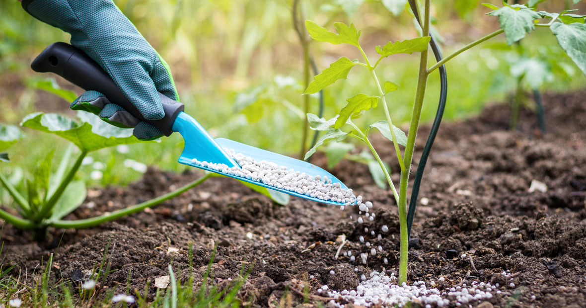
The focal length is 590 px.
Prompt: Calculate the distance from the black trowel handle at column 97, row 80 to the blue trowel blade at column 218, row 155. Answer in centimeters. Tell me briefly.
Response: Estimated: 12.9 centimetres.

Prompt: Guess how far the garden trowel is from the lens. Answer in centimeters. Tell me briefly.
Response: Somewhere near 55.4 centimetres.

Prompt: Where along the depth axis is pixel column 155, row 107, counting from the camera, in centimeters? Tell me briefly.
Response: The depth is 53.5 centimetres.

